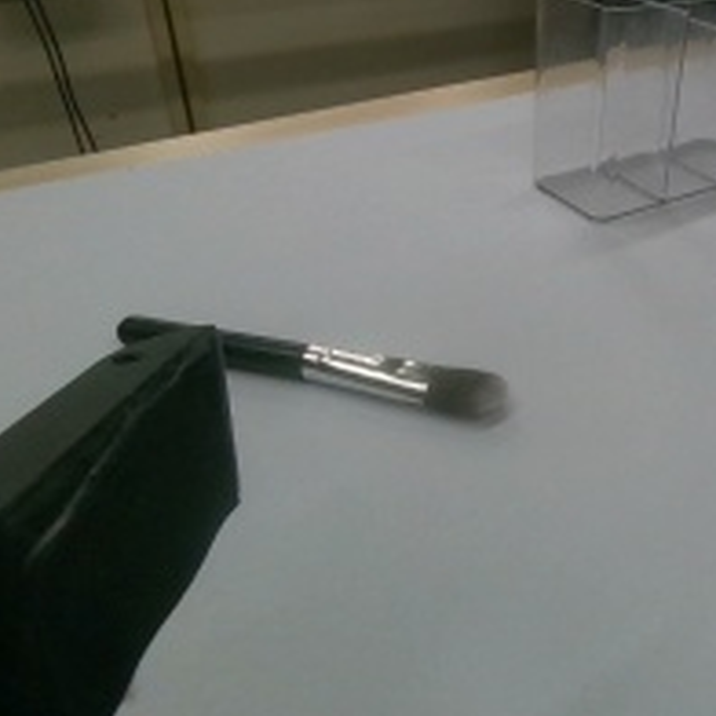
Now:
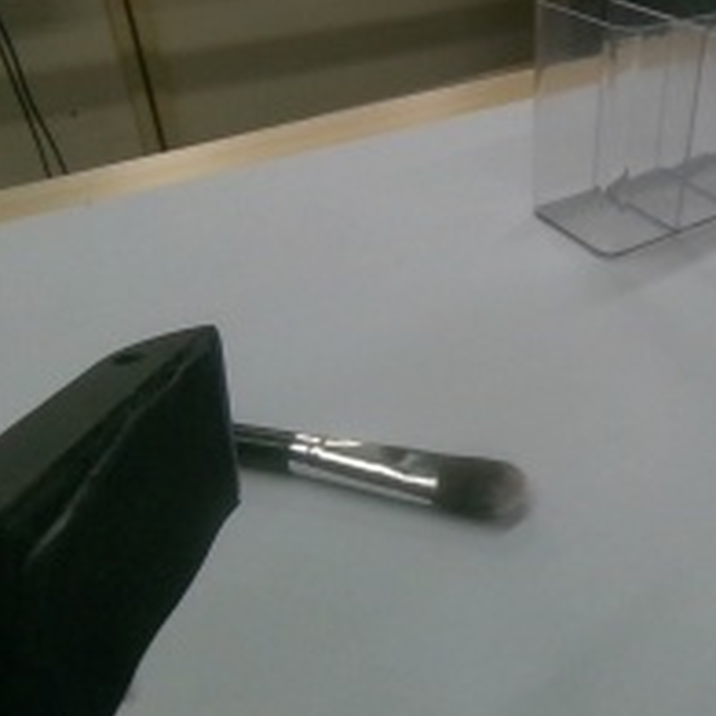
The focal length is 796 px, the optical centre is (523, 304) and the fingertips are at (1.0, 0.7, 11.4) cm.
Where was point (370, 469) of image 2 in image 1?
[371, 375]
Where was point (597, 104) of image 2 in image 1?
[592, 85]
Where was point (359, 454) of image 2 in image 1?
[362, 363]
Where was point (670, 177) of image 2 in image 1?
[661, 157]
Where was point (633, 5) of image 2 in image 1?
out of view
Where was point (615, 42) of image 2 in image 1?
[609, 25]
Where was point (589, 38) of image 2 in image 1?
[587, 23]
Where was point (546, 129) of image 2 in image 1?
[544, 107]
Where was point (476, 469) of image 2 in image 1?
[464, 376]
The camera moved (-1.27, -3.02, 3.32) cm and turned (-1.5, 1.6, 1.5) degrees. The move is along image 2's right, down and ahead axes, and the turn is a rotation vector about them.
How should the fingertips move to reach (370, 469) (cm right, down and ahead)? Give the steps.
In image 1: (371, 375)
Lens distortion: small
With the camera's turn undone = (371, 375) rotated by (1.5, -1.6, -1.5) degrees = (350, 359)
Disparity in y = 359 - 469 = -110 px
Pixels from centre = 359 - 304 = 55 px
Depth = (focal length × move down - pixels from centre × move ahead) / disparity = (796 × (-3.02) - 55 × 3.32) / (-110) = (-2403.92 - 182.6) / (-110) = -2586.52 / (-110) = 23.5 cm
Right of the camera = (x - centre x) × depth / focal length = (370 - 523) × 23.5 / 796 = -4.5 cm
Down from the camera = (y - centre y) × depth / focal length = (469 - 304) × 23.5 / 796 = 4.9 cm
Offset = (right, down, depth) - fingertips = (-4.5, 4.9, 23.5) - (1.0, 0.7, 11.4) = (-5.5, 4.2, 12.1) cm
Between the fingers? no
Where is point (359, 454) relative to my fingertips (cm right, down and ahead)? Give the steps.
In image 1: (362, 363)
Lens distortion: small
With the camera's turn undone = (362, 363) rotated by (1.5, -1.6, -1.5) degrees = (340, 347)
Disparity in y = 347 - 454 = -107 px
Pixels from centre = 347 - 304 = 43 px
Depth = (focal length × move down - pixels from centre × move ahead) / disparity = (796 × (-3.02) - 43 × 3.32) / (-107) = (-2403.92 - 142.76) / (-107) = -2546.68 / (-107) = 23.8 cm
Right of the camera = (x - centre x) × depth / focal length = (359 - 523) × 23.8 / 796 = -4.9 cm
Down from the camera = (y - centre y) × depth / focal length = (454 - 304) × 23.8 / 796 = 4.5 cm
Offset = (right, down, depth) - fingertips = (-4.9, 4.5, 23.8) - (1.0, 0.7, 11.4) = (-5.9, 3.8, 12.4) cm
Between the fingers? no
